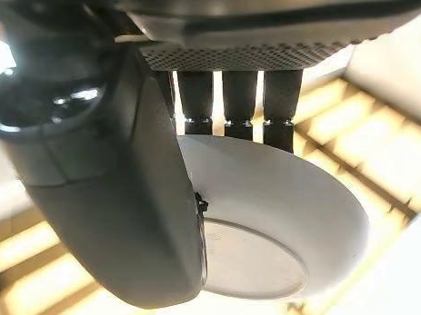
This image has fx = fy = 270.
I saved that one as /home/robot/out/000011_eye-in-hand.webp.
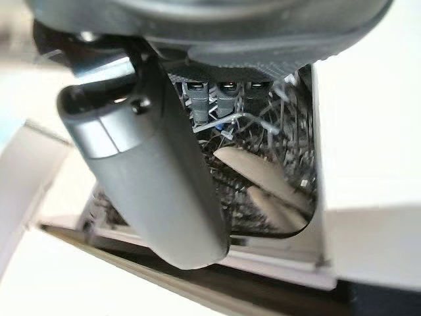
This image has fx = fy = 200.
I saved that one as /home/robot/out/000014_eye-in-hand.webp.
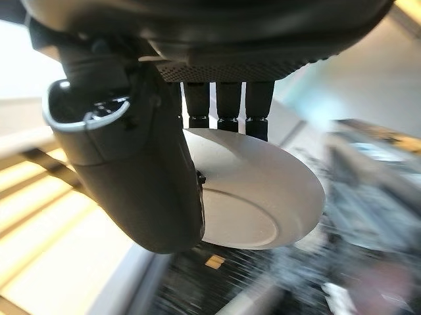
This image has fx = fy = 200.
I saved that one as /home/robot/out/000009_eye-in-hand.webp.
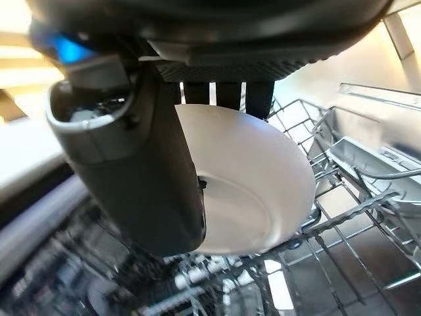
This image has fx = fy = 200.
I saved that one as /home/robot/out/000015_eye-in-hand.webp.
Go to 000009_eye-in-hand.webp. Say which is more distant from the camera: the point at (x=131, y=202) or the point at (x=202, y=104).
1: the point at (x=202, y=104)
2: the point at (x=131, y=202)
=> 1
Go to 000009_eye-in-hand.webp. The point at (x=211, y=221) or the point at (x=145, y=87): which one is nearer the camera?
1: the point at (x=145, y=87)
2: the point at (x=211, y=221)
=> 1
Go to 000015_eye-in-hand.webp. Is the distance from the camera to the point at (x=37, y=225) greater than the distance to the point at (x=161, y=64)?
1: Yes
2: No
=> 1
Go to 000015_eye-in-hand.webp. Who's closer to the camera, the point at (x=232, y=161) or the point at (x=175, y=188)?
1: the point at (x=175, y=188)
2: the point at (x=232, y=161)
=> 1
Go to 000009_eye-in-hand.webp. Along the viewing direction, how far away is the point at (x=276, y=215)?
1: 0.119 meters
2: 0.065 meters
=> 1
